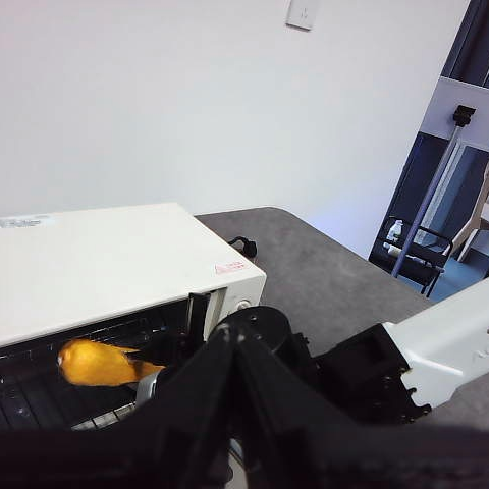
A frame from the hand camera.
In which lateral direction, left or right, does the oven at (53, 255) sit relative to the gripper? left
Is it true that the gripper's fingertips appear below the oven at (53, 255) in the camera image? yes
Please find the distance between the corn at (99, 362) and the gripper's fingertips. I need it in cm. roughly 32.6 centimetres
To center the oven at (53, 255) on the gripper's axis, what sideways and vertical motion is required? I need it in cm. left 19.0 centimetres and down 10.8 centimetres
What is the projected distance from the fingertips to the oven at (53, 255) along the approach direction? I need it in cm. roughly 34.5 centimetres
